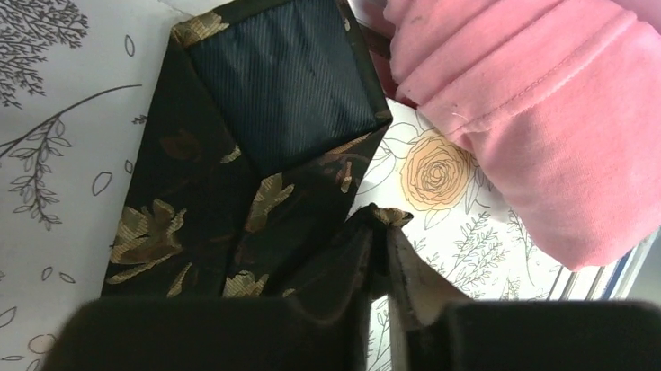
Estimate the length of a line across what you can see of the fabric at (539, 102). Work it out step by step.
Physical size: about 8.3 cm
Endpoints: (478, 159), (635, 15)
Size in pixels = sqrt((635 - 478)^2 + (159 - 15)^2) = 213 px
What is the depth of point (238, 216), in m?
0.138
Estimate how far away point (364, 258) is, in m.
0.117
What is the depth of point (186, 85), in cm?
11.9
